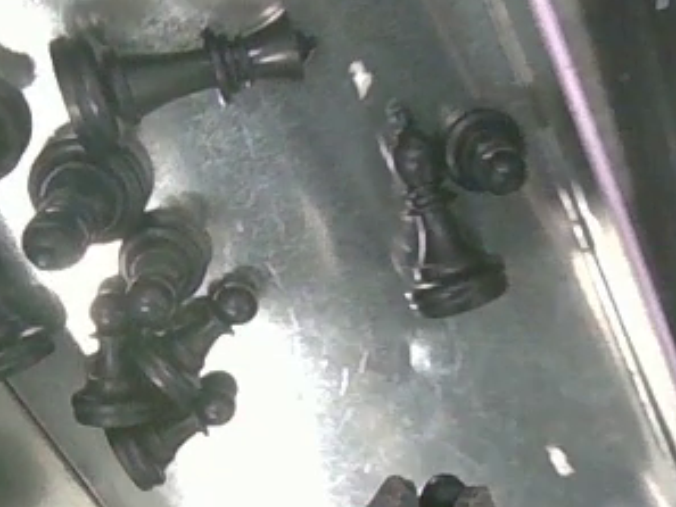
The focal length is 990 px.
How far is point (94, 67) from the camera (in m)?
0.152
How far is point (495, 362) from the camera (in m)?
0.207
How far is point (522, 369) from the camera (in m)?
0.208
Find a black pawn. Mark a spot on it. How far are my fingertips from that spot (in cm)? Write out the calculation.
Where the fingertips would meet: at (444, 494), depth ≈ 14.9 cm
Black pawn: at (87, 173), depth ≈ 16.7 cm
Ahead = object depth - fingertip depth = 16.7 - 14.9 = 1.8 cm
Right of the fingertips ≈ -6.1 cm
Down from the fingertips ≈ -5.2 cm
Distance = √(ahead² + right² + down²) = √(1.8² + (-6.1)² + (-5.2)²) = 8.2 cm
